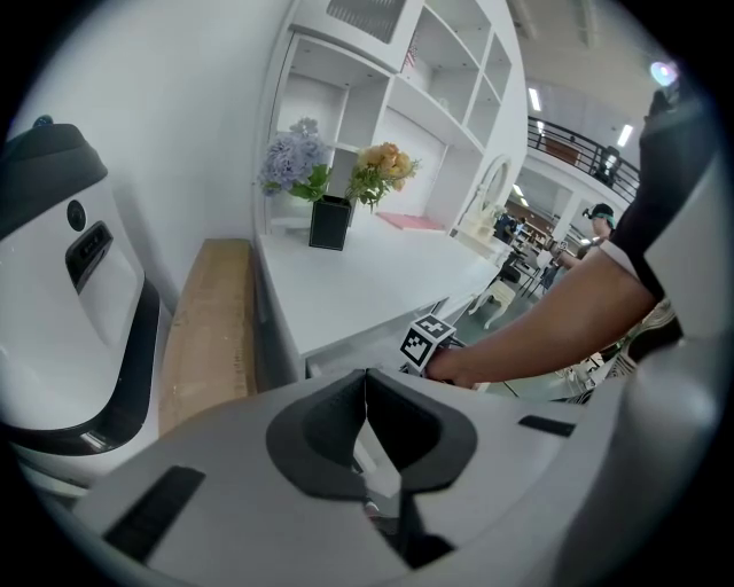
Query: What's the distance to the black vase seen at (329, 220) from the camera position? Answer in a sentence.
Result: The z-distance from the camera to the black vase seen at (329, 220) is 38.7cm.
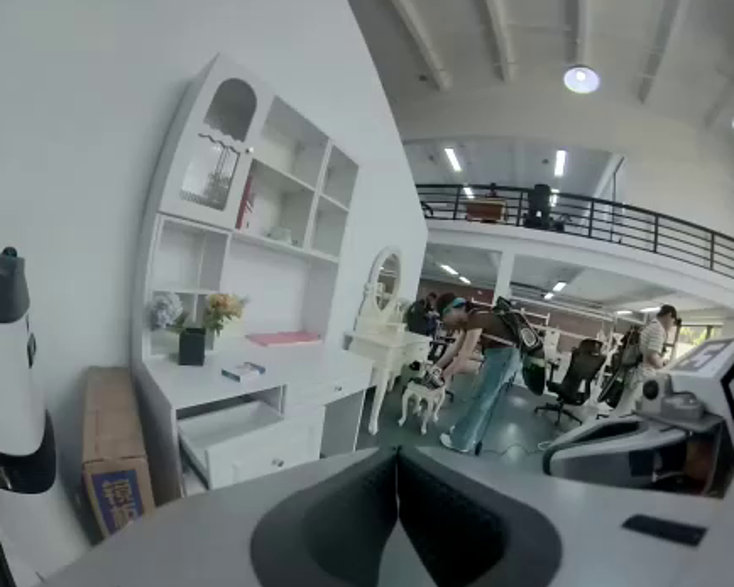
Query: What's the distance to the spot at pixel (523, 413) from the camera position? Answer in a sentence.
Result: The z-distance from the camera to the spot at pixel (523, 413) is 267.3cm.
